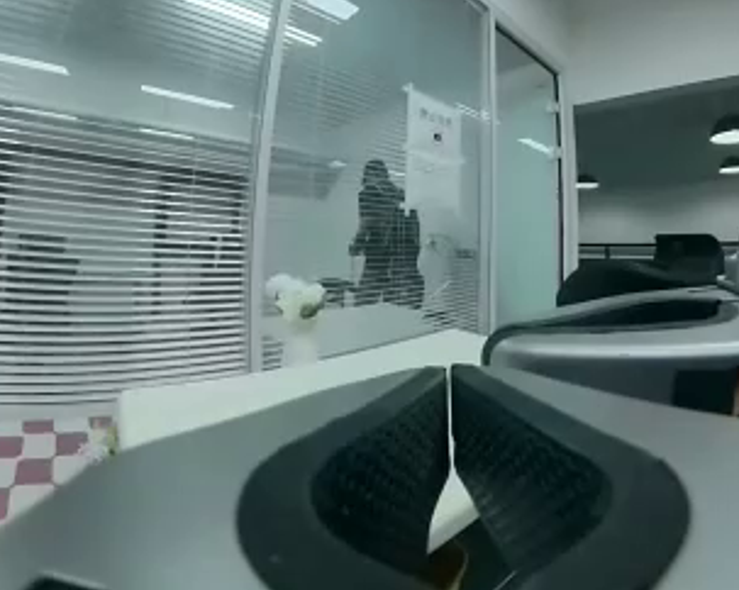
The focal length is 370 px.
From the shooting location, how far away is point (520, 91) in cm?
171.2

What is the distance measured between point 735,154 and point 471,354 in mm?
5021

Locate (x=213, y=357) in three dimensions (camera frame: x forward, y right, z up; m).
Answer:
(0.963, -0.394, -0.168)

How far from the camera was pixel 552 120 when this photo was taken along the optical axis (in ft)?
6.534

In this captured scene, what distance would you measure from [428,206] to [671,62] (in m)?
1.965

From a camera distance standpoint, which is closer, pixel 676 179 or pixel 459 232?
pixel 459 232

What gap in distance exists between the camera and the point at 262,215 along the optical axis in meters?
0.951

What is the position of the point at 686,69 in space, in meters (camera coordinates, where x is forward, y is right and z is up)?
(1.433, 1.945, 1.264)

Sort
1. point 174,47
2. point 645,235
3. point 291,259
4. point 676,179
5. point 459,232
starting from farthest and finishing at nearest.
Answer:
point 645,235
point 676,179
point 459,232
point 291,259
point 174,47

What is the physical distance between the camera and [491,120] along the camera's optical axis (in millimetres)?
1471

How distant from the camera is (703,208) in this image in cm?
353.0

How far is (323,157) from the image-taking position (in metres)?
1.033

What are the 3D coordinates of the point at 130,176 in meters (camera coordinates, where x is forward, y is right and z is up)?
(0.763, -0.556, 0.233)

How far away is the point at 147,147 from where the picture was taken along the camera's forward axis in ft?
2.519

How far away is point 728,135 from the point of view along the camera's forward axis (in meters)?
2.158

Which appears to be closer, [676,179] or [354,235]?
[354,235]

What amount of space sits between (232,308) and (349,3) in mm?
1012

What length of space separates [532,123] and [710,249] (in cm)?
119.7

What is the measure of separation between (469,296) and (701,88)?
6.656 ft

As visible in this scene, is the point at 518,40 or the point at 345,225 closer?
the point at 345,225

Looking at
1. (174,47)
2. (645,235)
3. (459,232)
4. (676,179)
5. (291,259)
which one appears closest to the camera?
(174,47)

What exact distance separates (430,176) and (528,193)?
851mm

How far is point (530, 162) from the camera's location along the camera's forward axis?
1.834 m
